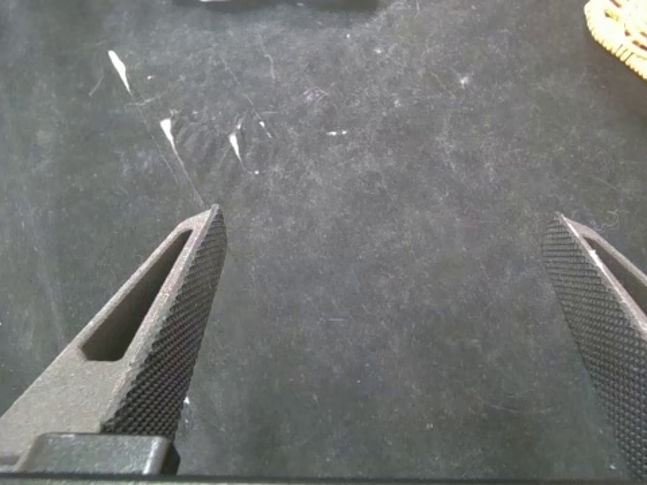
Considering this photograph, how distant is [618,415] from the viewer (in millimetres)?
87

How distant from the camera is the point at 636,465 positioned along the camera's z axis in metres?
0.080

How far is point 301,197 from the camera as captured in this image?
229mm

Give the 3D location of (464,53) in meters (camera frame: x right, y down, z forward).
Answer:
(0.078, -0.105, 0.238)

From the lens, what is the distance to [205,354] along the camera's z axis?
21.1cm

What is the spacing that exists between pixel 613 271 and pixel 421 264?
108 millimetres

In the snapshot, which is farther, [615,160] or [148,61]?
[148,61]

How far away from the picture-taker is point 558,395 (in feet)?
0.560

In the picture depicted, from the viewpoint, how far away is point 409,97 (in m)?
0.236

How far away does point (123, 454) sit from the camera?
2.52 inches

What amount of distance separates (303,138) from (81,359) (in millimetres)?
182

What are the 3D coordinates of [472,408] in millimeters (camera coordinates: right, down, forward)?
(62, 69, 177)

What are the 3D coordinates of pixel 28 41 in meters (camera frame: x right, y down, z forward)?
(-0.200, -0.138, 0.311)

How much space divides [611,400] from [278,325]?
145mm

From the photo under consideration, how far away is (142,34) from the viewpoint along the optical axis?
29.5 cm

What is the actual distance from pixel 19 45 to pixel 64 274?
0.180 metres

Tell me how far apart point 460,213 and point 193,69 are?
0.186 metres

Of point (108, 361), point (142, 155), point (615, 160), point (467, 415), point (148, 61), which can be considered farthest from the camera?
point (148, 61)

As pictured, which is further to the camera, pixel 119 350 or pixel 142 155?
pixel 142 155

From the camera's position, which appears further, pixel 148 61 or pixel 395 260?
pixel 148 61

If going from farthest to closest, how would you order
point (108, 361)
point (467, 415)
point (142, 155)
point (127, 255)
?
point (142, 155) → point (127, 255) → point (467, 415) → point (108, 361)

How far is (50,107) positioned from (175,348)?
26.3 centimetres

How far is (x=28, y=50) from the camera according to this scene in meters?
0.308
